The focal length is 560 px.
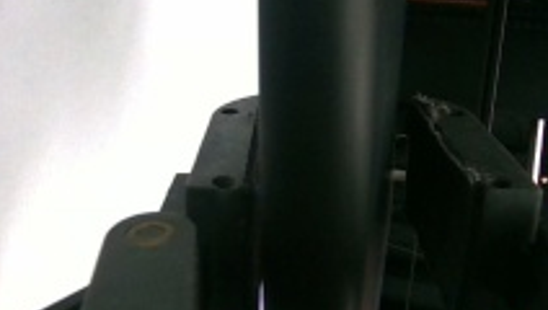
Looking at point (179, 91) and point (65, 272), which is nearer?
point (65, 272)

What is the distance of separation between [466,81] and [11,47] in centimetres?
197.5

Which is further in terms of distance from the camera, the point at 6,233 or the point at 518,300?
the point at 6,233

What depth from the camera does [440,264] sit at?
0.086m

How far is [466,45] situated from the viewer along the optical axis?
1973mm

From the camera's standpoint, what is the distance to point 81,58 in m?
0.165

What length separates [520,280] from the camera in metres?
0.077

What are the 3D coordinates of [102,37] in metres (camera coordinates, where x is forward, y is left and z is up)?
(0.171, 0.052, 0.036)

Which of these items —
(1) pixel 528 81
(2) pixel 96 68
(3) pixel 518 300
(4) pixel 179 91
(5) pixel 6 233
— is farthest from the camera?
(1) pixel 528 81

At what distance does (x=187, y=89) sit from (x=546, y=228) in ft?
0.556

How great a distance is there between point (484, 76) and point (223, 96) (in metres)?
0.994

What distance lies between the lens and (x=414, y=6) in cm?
204.6

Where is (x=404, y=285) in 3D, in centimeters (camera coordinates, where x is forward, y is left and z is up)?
(185.4, -42.7, -42.1)

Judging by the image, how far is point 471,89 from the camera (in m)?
1.945

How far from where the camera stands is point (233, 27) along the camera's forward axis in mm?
253

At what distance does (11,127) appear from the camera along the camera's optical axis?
0.145 m

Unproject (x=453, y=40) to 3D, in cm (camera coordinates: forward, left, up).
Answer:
(198.9, -65.2, 41.8)

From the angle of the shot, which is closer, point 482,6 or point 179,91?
point 179,91

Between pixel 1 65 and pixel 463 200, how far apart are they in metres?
0.116

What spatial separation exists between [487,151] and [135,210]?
14.5 centimetres

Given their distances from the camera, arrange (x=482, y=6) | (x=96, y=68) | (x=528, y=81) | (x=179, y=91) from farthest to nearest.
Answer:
(x=482, y=6) → (x=528, y=81) → (x=179, y=91) → (x=96, y=68)

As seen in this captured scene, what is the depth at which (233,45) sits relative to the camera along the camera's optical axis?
255 mm
